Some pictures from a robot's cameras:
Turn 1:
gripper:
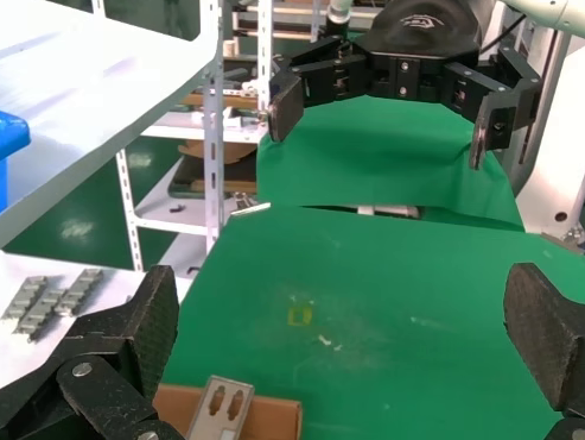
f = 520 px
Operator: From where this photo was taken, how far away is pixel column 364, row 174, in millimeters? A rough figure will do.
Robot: The camera is 1397 millimeters from pixel column 364, row 174.
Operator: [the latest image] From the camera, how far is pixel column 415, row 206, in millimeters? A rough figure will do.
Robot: That's 1420 millimeters.
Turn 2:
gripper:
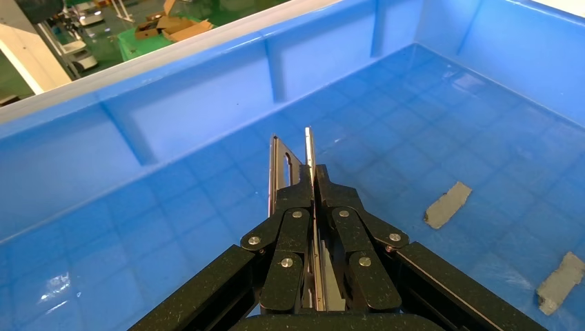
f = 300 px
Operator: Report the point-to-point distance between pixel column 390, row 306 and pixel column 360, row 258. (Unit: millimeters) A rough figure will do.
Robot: My estimate is 19 millimeters.
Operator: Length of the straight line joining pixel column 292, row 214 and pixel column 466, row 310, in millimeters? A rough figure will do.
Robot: Just about 65 millimeters.
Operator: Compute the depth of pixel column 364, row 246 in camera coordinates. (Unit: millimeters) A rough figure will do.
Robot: I'd say 99 millimeters.
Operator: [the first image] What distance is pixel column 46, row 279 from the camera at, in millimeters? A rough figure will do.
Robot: Looks like 901 millimeters.
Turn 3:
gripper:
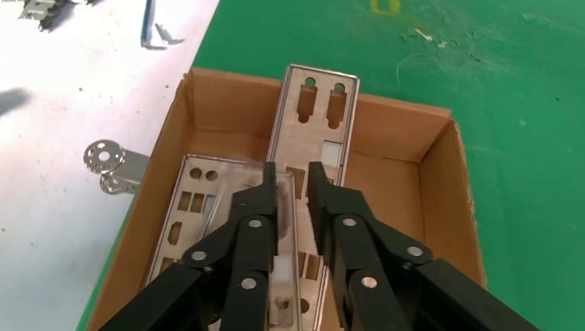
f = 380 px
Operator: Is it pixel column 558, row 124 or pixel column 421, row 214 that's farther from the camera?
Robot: That's pixel column 558, row 124.
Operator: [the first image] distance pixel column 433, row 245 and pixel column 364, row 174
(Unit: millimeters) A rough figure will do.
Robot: It comes to 584 millimeters.
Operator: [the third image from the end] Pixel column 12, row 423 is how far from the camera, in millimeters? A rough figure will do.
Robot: Somewhere near 92 millimeters.
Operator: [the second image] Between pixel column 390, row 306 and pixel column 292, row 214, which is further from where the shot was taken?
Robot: Pixel column 292, row 214.
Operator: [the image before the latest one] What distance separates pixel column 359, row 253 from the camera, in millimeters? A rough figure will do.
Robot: About 95 millimeters.
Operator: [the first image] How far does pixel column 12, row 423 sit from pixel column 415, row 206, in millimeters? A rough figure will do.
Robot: Around 1386 millimeters.
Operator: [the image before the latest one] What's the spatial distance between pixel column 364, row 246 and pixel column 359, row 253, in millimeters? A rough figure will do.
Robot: Looks like 5 millimeters.
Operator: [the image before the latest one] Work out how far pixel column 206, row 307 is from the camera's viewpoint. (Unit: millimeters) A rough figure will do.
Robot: Close to 80 millimeters.
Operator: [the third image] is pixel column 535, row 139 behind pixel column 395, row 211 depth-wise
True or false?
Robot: true
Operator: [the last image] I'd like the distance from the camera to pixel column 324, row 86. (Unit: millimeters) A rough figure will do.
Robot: I'd estimate 242 millimeters.
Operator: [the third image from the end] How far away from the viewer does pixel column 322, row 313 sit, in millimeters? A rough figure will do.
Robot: 687 millimeters or so.
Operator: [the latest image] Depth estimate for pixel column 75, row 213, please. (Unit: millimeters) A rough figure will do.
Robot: Looks like 318 millimeters.
